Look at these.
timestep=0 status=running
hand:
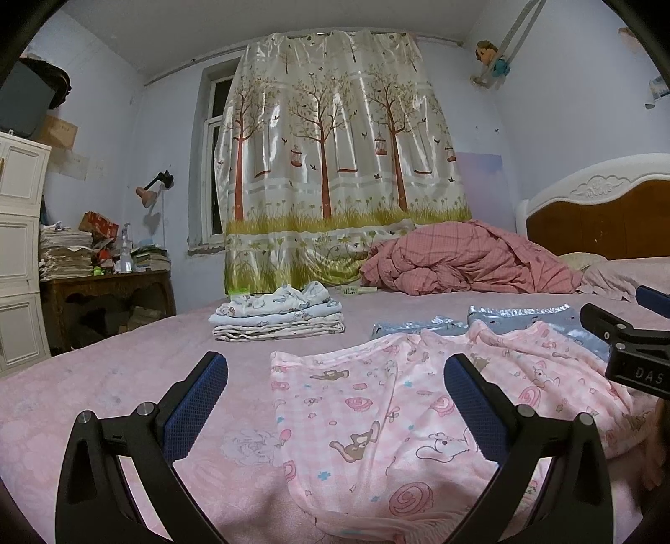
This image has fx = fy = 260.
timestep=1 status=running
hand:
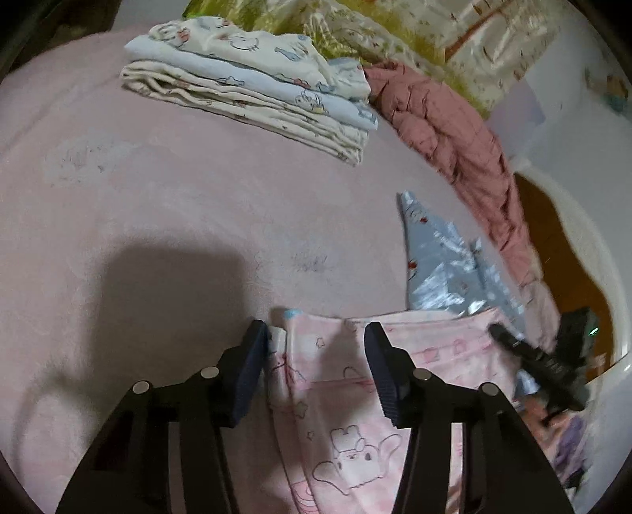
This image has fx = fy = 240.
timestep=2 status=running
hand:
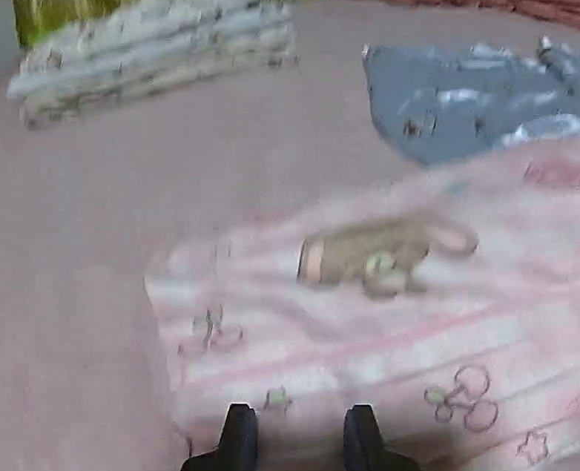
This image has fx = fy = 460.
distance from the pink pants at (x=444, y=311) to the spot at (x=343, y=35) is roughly 2 ft
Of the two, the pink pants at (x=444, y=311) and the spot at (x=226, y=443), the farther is the pink pants at (x=444, y=311).
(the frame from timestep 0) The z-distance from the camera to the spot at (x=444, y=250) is 3 ft.
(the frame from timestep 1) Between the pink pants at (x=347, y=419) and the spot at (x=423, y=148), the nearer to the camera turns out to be the pink pants at (x=347, y=419).
